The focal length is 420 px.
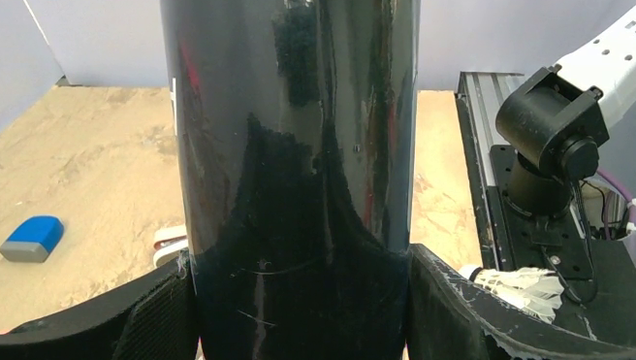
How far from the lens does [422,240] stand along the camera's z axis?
439 mm

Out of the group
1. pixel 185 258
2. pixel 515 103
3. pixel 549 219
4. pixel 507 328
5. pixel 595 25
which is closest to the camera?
pixel 507 328

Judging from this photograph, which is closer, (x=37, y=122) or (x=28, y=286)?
(x=28, y=286)

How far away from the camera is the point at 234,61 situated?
0.278 feet

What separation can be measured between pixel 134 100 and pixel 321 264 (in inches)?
27.49

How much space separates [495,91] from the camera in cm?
63.4

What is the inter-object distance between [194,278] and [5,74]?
30.16 inches

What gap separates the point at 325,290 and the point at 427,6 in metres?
0.614

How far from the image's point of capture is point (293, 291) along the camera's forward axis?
0.098 meters

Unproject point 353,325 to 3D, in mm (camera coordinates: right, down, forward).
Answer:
(9, 36, 104)

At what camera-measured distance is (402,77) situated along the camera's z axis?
0.308 ft

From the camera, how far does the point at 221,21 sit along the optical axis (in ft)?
0.273

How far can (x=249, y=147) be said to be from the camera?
0.089m

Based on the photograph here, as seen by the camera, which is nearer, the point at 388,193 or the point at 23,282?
the point at 388,193

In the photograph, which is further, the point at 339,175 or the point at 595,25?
the point at 595,25

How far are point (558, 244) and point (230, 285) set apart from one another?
1.304ft

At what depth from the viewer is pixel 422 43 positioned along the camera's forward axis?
2.152 ft

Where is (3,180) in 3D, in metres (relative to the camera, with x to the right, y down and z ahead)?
(-0.422, 0.000, 0.573)

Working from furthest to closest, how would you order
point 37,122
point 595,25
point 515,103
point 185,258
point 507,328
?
point 37,122 > point 595,25 > point 515,103 > point 185,258 > point 507,328

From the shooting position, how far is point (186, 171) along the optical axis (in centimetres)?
10.2

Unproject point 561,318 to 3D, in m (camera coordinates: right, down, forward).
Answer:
(0.213, 0.121, 0.350)

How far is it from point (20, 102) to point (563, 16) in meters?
0.874

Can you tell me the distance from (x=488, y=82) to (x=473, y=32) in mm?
82
